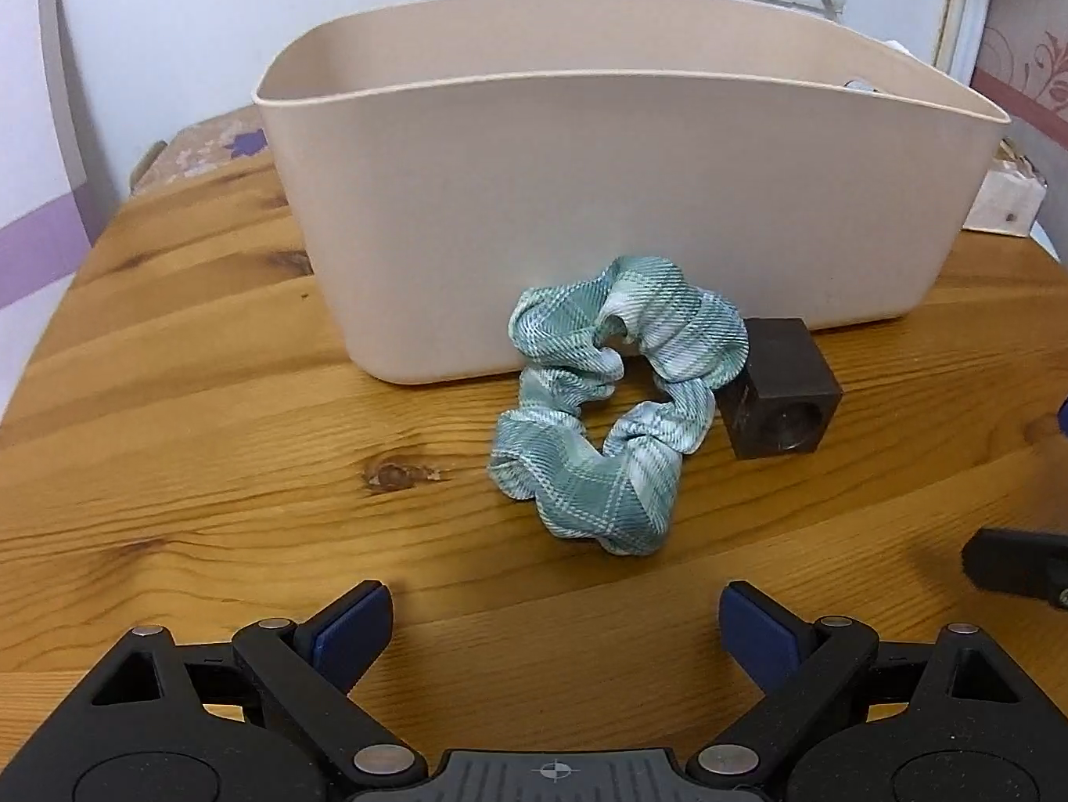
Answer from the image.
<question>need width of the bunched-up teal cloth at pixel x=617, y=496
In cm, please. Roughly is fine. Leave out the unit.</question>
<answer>6</answer>
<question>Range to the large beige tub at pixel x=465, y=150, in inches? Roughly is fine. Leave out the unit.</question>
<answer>5</answer>
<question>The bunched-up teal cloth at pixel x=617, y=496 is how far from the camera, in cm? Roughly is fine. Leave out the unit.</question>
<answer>16</answer>
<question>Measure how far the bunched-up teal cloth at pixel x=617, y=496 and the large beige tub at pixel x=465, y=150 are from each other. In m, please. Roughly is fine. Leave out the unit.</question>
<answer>0.10</answer>
